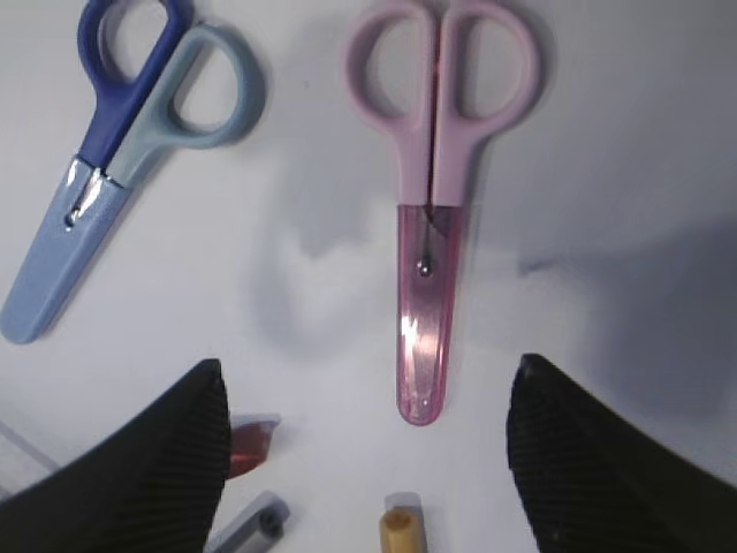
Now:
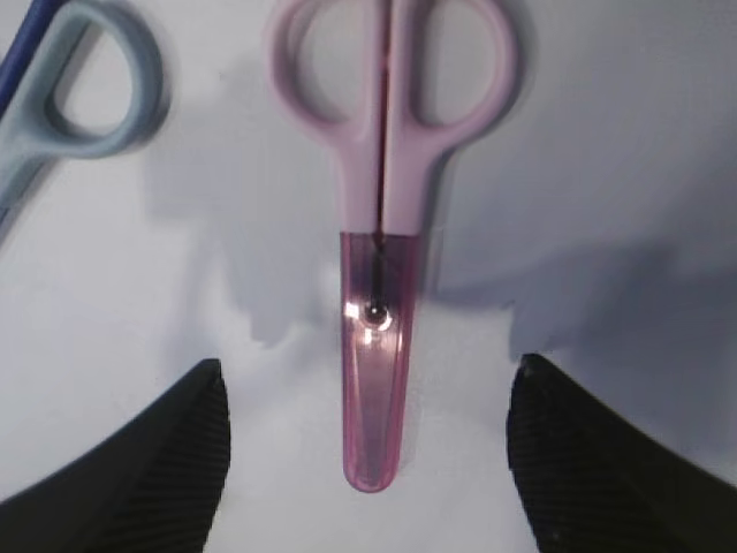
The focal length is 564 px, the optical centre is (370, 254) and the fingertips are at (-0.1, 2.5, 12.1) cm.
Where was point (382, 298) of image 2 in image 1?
[431, 259]
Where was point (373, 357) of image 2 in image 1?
[423, 309]
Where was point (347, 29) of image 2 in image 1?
[406, 44]
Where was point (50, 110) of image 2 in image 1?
[171, 111]
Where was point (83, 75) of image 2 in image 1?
[198, 83]
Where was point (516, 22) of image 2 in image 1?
[539, 37]
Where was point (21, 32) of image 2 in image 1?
[156, 49]
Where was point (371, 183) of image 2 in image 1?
[423, 164]
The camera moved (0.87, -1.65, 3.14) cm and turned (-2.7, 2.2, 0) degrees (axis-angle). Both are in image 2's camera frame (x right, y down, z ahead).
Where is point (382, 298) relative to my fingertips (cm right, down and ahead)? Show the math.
Same point in image 1: (431, 259)
Lens distortion: small
Without the rotation = (431, 259) rotated by (2.7, -2.2, 0) degrees = (409, 232)
Parallax in y = 232 - 298 = -66 px
Pixels from centre = 232 - 254 = -22 px
Depth = (focal length * move down - pixels from centre * move ahead) / parallax = (564 * (-1.65) - (-22) * 3.14) / (-66) = (-930.6 - (-69.08)) / (-66) = -861.52 / (-66) = 13.1 cm
Right of the camera = (x - centre x) * depth / focal length = (382 - 370) * 13.1 / 564 = 0.3 cm
Down from the camera = (y - centre y) * depth / focal length = (298 - 254) * 13.1 / 564 = 1.0 cm
Offset = (right, down, depth) - fingertips = (0.3, 1.0, 13.1) - (-0.1, 2.5, 12.1) = (0.4, -1.5, 1.0) cm
Would the fingertips close on that exact spot? no
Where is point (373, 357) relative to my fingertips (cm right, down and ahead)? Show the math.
Same point in image 1: (423, 309)
Lens distortion: small
Without the rotation = (423, 309) rotated by (2.7, -2.2, 0) degrees = (401, 282)
Parallax in y = 282 - 357 = -75 px
Pixels from centre = 282 - 254 = 28 px
Depth = (focal length * move down - pixels from centre * move ahead) / parallax = (564 * (-1.65) - 28 * 3.14) / (-75) = (-930.6 - 87.92) / (-75) = -1018.52 / (-75) = 13.6 cm
Right of the camera = (x - centre x) * depth / focal length = (373 - 370) * 13.6 / 564 = 0.1 cm
Down from the camera = (y - centre y) * depth / focal length = (357 - 254) * 13.6 / 564 = 2.5 cm
Offset = (right, down, depth) - fingertips = (0.1, 2.5, 13.6) - (-0.1, 2.5, 12.1) = (0.2, 0.0, 1.5) cm
Would the fingertips close on that exact spot? maybe
